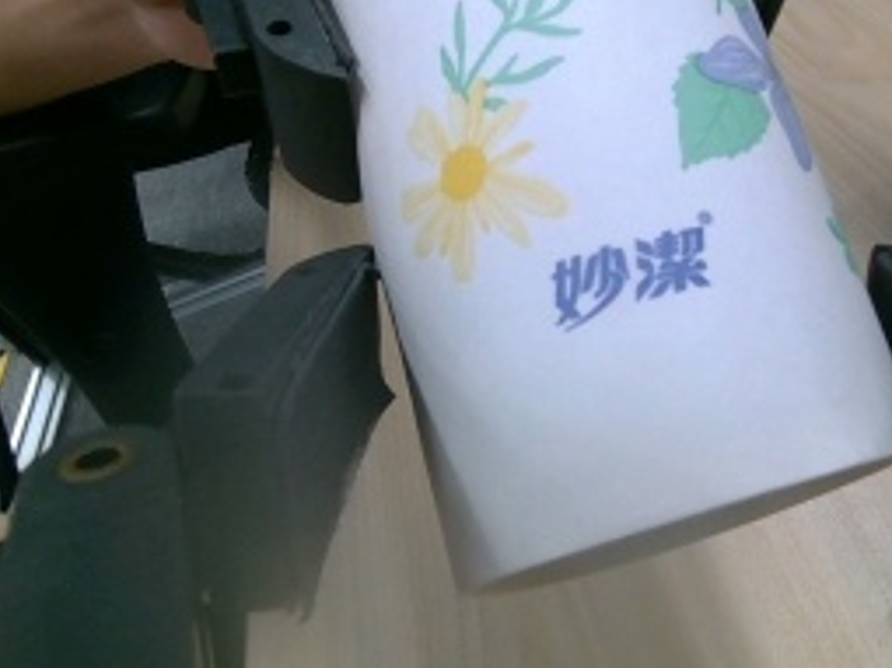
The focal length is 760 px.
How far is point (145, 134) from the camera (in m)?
0.332
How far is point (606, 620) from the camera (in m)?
0.175
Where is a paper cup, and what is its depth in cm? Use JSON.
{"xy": [652, 368], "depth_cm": 7.0}
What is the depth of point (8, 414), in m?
1.274
